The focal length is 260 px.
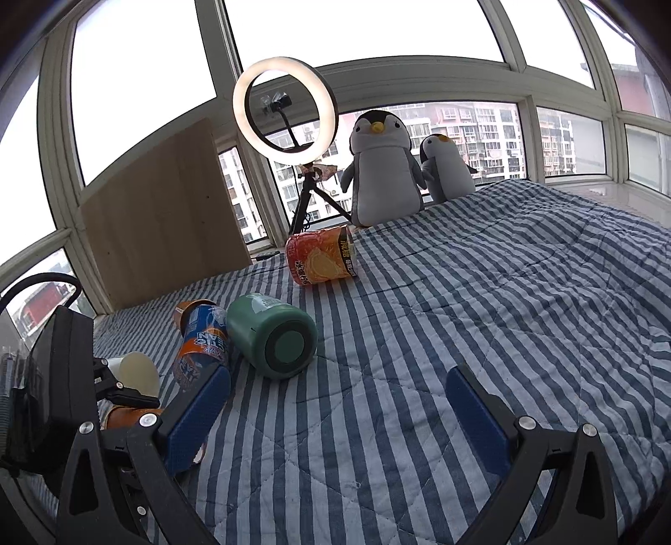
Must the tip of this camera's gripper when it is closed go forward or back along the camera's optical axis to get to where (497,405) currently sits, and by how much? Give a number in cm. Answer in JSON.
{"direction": "back", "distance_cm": 5.8}

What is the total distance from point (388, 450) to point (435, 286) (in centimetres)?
21.9

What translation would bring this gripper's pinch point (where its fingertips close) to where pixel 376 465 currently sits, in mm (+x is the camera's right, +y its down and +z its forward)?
(28, 88, 25)

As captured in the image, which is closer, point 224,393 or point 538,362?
point 224,393

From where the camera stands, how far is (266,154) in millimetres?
525

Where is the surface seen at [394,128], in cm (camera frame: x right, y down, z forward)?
(13.3, -37.2, 49.8)

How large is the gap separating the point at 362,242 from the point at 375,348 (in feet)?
0.97

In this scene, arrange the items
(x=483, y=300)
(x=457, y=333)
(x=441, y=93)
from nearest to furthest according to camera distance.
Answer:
1. (x=457, y=333)
2. (x=483, y=300)
3. (x=441, y=93)

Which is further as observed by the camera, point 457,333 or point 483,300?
point 483,300

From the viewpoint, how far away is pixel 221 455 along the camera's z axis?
18.2 cm

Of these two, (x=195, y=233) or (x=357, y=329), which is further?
(x=195, y=233)

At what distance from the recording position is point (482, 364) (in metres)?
0.20

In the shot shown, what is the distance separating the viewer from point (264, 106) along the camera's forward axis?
1.529 feet

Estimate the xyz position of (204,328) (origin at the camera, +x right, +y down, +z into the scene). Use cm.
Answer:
(-15.6, 4.4, 27.5)

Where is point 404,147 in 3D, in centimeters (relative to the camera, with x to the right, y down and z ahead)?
(15.7, -33.4, 52.1)

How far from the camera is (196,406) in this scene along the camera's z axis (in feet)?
0.25

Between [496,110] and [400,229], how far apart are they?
0.60 metres

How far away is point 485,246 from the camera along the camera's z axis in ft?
1.18

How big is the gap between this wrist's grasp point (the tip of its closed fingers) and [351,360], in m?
0.13

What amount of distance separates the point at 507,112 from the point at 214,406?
1017 mm

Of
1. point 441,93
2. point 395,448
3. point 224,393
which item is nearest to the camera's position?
point 224,393

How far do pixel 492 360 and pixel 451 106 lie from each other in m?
0.74

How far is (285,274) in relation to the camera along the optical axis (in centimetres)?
49.2

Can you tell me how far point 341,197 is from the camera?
24.89 inches

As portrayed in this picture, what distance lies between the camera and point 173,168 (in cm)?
50.6

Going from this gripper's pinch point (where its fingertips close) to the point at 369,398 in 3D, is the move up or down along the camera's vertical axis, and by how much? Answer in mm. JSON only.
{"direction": "down", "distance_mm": 55}

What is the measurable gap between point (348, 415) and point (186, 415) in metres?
0.16
